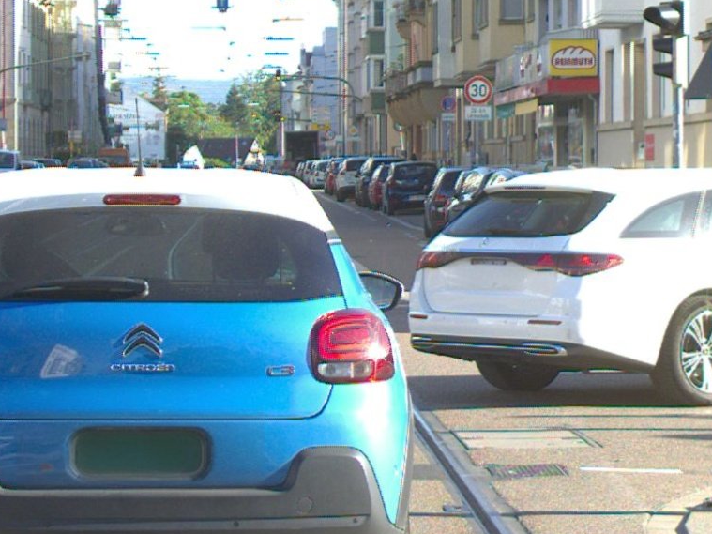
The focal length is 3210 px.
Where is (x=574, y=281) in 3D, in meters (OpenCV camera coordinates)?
(1.32, 0.08, 19.50)

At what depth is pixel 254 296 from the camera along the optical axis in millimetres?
9547

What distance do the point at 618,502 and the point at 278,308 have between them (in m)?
5.21

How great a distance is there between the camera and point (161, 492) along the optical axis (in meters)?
9.31

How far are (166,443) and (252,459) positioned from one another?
1.02ft

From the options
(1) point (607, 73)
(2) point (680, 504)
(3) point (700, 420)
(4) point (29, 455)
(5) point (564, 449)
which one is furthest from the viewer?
(1) point (607, 73)

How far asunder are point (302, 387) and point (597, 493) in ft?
18.7

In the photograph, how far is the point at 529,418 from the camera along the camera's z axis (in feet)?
62.6

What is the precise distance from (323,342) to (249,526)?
23.3 inches

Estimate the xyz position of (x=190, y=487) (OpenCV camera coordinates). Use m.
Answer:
(-0.48, 0.64, 9.33)

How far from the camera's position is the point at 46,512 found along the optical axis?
9.33 metres

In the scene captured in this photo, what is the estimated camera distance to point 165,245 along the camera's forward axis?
31.5 ft

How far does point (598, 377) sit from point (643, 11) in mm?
43160

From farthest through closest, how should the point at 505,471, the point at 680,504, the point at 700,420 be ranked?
the point at 700,420 → the point at 505,471 → the point at 680,504

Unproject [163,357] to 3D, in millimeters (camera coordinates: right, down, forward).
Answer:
(-559, 261, 9364)

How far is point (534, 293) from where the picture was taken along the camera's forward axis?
64.7 ft

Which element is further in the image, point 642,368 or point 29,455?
point 642,368

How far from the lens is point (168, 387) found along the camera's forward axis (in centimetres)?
927

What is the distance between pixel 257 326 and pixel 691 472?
6812 millimetres

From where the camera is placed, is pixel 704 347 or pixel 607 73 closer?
pixel 704 347

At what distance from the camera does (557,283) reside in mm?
19549

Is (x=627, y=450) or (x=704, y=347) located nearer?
(x=627, y=450)

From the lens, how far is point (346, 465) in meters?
9.40
